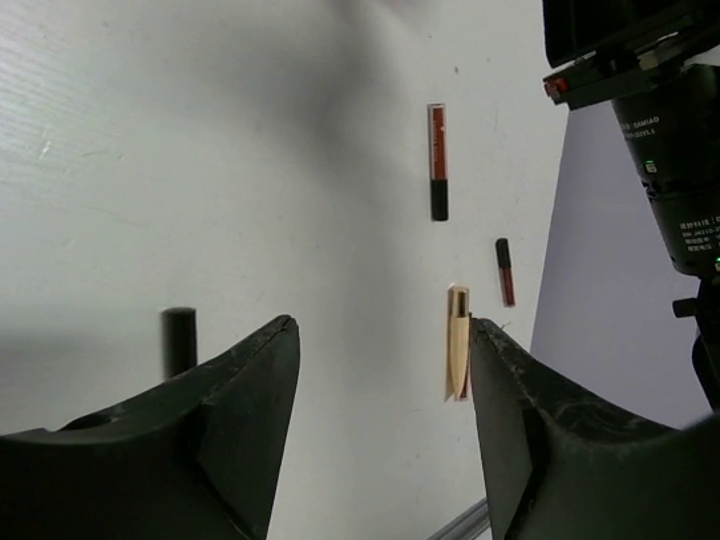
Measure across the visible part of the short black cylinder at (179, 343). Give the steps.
Actual span ≈ 1.6 cm
Opposite edges: (163, 344), (196, 342)
Span in pixels = √((196 − 163)² + (344 − 342)²) = 33 px
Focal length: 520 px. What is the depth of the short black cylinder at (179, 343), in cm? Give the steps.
Depth = focal length × actual span / span in pixels = 520 × 1.6 / 33 = 25.2 cm
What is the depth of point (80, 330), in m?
0.22
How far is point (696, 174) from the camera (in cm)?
24.7
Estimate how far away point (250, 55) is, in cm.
27.9
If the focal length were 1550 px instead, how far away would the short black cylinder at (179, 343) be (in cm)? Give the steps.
Depth = focal length × actual span / span in pixels = 1550 × 1.6 / 33 = 75.2 cm
